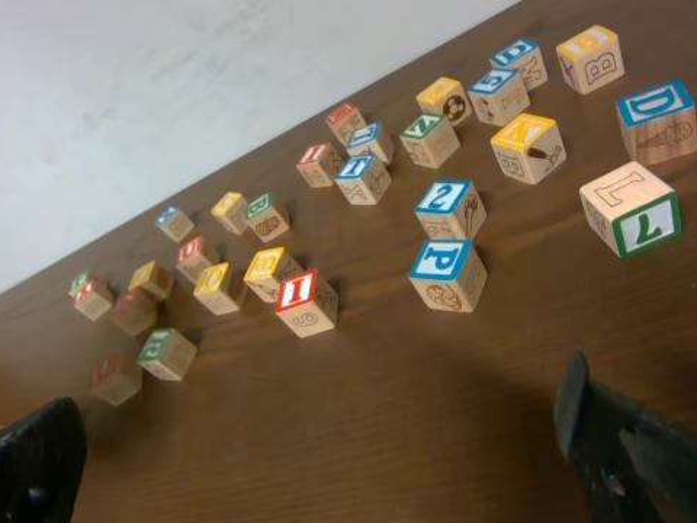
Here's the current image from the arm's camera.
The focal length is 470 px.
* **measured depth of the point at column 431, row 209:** 30.4 cm.
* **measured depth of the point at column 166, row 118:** 59.0 cm.
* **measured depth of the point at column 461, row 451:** 22.6 cm.
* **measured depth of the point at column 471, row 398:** 24.1 cm.
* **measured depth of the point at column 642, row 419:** 7.6 cm.
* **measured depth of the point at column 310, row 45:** 53.4 cm.
